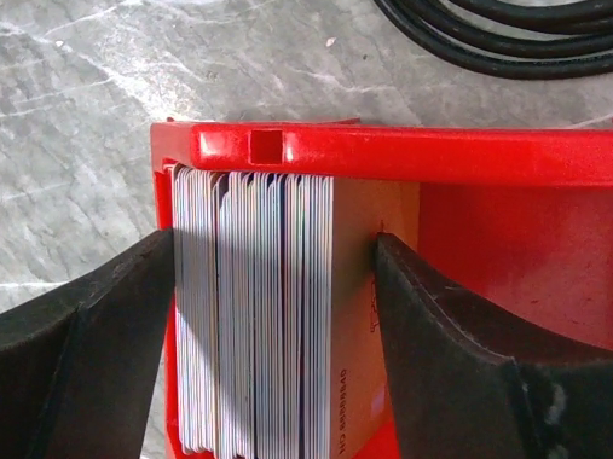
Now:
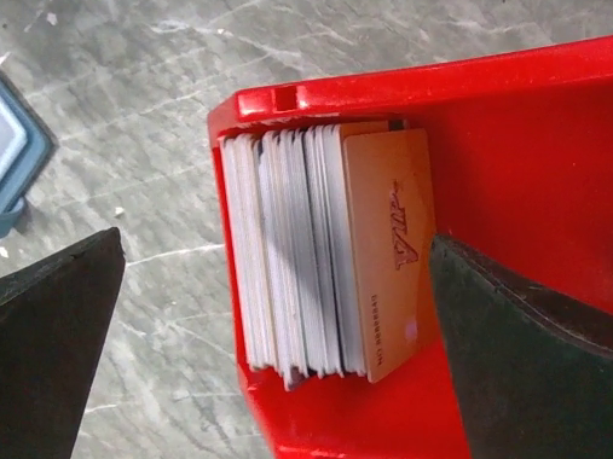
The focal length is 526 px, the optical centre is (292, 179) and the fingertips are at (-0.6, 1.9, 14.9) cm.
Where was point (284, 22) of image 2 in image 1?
[129, 44]
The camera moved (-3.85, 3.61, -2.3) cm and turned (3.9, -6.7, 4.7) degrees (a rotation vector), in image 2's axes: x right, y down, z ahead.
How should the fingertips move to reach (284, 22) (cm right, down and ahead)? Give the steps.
Match in image 1: (129, 44)
Lens distortion: small
With the camera's turn undone = (129, 44) rotated by (-3.9, 6.7, -4.7) degrees = (188, 96)
Disparity in x = 188 - 284 = -96 px
Pixels from centre = 188 - 292 = -104 px
Depth = (focal length * move right - pixels from centre * move ahead) / disparity = (526 * (-3.85) - (-104) * (-2.3)) / (-96) = (-2025.1 - 239.2) / (-96) = -2264.3 / (-96) = 23.6 cm
Right of the camera = (x - centre x) * depth / focal length = (284 - 292) * 23.6 / 526 = -0.4 cm
Down from the camera = (y - centre y) * depth / focal length = (22 - 179) * 23.6 / 526 = -7.0 cm
Offset = (right, down, depth) - fingertips = (-0.4, -7.0, 23.6) - (-0.6, 1.9, 14.9) = (0.2, -8.9, 8.7) cm
Would closing now pinch that exact spot? no
